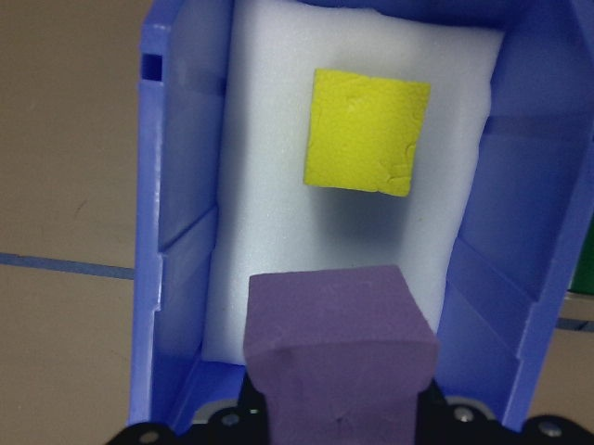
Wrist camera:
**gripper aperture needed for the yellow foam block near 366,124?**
5.6 centimetres

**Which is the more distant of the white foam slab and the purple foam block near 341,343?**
the white foam slab

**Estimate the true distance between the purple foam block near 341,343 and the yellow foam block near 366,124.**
13.9 centimetres

